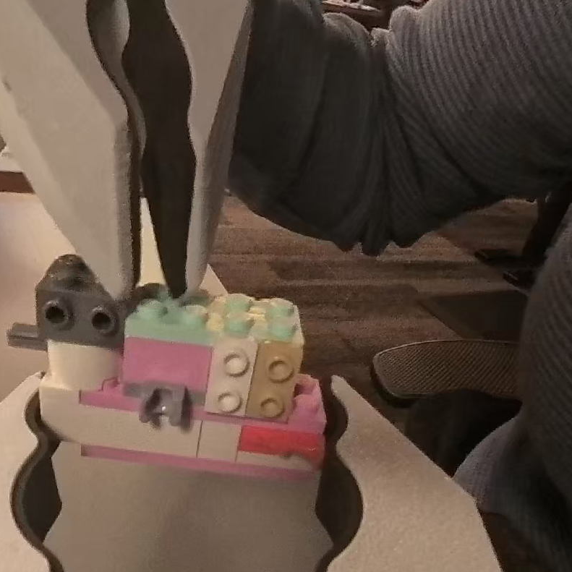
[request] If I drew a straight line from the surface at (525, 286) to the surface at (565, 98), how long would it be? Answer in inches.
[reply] about 95 in
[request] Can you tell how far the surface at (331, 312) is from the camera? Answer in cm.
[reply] about 198 cm
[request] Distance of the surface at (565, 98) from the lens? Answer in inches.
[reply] about 12 in
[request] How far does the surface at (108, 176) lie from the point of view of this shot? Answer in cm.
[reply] about 10 cm
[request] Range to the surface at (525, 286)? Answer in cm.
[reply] about 258 cm
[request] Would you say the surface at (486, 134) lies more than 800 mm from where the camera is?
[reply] no
